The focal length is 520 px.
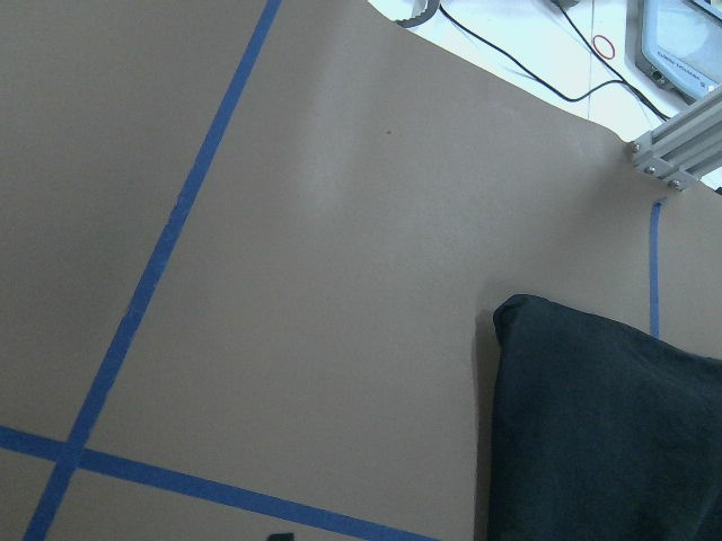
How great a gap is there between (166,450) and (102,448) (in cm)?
3.2

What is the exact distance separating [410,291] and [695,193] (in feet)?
1.201

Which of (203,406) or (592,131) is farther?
(592,131)

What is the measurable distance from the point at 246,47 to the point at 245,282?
187 millimetres

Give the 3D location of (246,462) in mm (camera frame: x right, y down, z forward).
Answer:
(-66, 108, 300)

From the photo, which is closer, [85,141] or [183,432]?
[183,432]

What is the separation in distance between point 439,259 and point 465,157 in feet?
0.337

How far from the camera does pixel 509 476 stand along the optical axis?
13.72 inches

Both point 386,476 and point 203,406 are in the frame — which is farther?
point 386,476

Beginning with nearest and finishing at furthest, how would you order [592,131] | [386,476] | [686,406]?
[386,476], [686,406], [592,131]

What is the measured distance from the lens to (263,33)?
0.407 metres

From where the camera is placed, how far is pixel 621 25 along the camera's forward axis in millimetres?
796

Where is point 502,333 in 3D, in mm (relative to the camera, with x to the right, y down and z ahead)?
(105, 44, 390)

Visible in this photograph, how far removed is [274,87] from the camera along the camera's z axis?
394 millimetres

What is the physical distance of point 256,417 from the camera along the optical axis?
1.019 feet

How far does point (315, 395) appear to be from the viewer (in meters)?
0.328

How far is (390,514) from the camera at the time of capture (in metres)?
0.321

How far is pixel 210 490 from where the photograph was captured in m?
0.289

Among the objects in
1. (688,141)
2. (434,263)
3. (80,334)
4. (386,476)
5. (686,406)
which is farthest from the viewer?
(688,141)

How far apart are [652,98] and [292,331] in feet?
2.274

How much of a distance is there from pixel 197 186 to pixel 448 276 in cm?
19.0

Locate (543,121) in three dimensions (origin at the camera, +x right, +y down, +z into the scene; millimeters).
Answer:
(171, -144, 494)

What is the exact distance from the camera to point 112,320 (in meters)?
0.299
